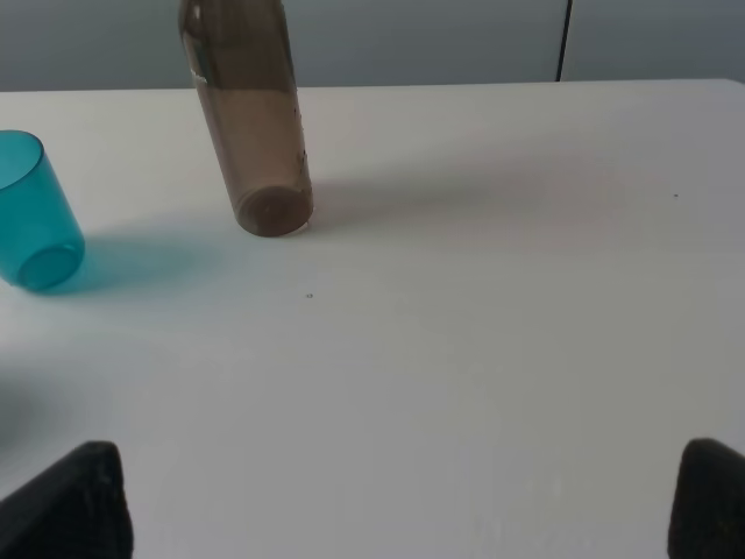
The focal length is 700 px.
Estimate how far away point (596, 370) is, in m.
0.42
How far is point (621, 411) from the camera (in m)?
0.40
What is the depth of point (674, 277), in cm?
46.9
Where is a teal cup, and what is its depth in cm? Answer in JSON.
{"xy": [35, 210], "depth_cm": 43.2}
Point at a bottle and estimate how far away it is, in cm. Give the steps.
Pixel: (247, 117)
Opposite edges: (206, 122), (298, 107)
Size in the image = √((298 − 206)² + (122 − 107)²) = 93 px
True size ≈ 5.8 cm
Distance from the camera = focal length × true size ÷ size in the image = 700 × 5.8 ÷ 93 = 43.7 cm
